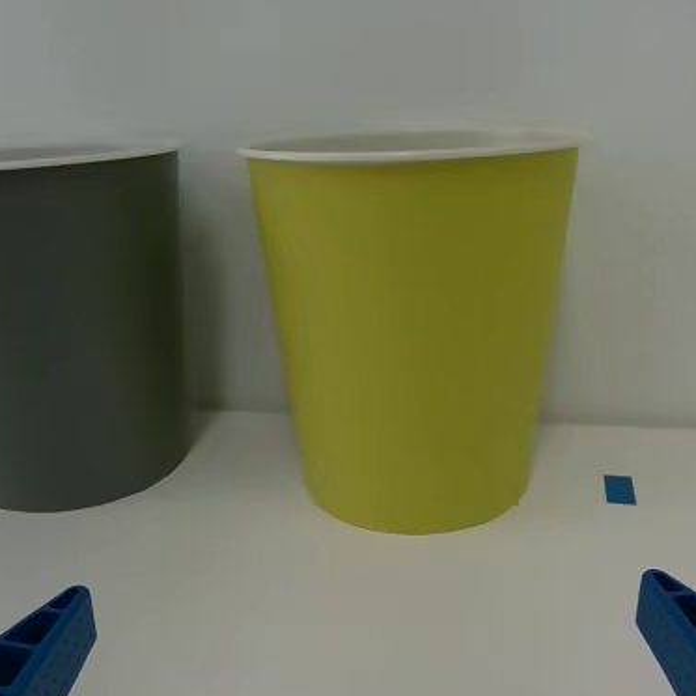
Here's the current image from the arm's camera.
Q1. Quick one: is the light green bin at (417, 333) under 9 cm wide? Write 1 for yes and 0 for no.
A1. 0

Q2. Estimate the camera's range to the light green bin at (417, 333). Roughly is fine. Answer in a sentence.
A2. In this image, the depth of the light green bin at (417, 333) is roughly 40 cm.

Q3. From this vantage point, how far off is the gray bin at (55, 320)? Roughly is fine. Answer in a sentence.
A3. The gray bin at (55, 320) is at a depth of 45 cm.

